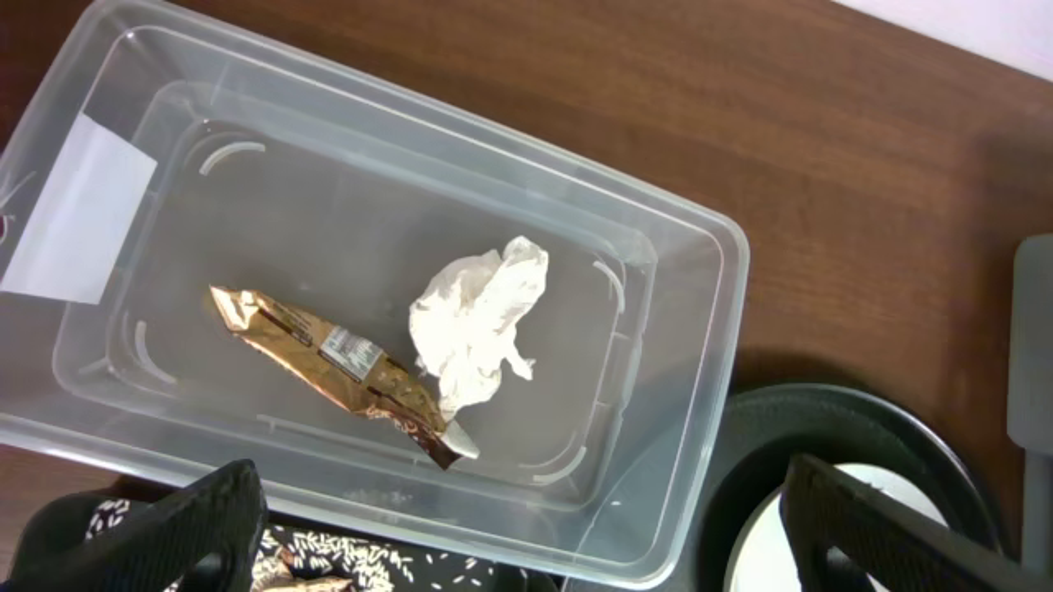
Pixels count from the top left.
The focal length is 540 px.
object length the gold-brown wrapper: 0.143 m
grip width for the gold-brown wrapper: 0.036 m
